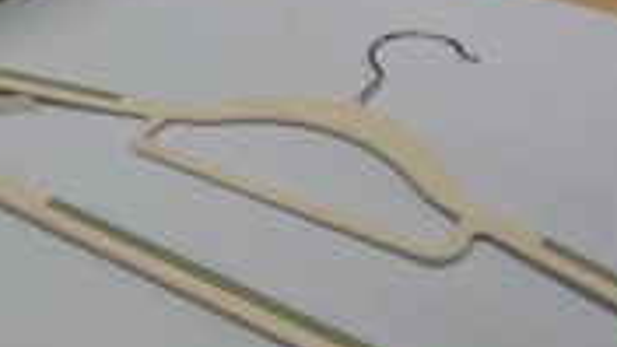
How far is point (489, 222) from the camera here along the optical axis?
0.291 metres

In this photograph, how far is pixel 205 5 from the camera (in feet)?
1.454

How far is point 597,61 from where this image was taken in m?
0.381

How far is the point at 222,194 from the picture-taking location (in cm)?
31.0

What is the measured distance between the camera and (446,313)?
0.853 feet

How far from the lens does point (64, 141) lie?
342mm

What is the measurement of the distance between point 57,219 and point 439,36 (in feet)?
0.712

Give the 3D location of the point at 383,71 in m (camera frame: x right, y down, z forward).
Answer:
(0.036, -0.050, 0.380)

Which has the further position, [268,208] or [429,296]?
[268,208]

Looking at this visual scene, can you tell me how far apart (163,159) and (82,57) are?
10.9 cm

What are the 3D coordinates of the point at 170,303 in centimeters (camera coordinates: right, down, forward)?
(-4.9, 4.6, 26.4)

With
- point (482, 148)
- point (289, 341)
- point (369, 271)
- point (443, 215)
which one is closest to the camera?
point (289, 341)

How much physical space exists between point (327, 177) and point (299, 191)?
15 millimetres

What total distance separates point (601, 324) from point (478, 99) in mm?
132

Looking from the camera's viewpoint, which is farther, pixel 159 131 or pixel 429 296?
pixel 159 131

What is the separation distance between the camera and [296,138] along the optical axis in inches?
13.36

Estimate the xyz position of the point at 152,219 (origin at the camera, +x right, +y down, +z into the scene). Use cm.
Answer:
(-6.2, 1.8, 29.9)

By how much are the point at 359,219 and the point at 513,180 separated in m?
0.066

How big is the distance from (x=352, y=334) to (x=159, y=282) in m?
0.071

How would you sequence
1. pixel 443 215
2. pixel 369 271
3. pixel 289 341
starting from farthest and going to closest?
pixel 443 215 → pixel 369 271 → pixel 289 341

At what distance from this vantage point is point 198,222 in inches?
11.67

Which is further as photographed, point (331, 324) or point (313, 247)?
point (313, 247)

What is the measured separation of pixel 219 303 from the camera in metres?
0.262
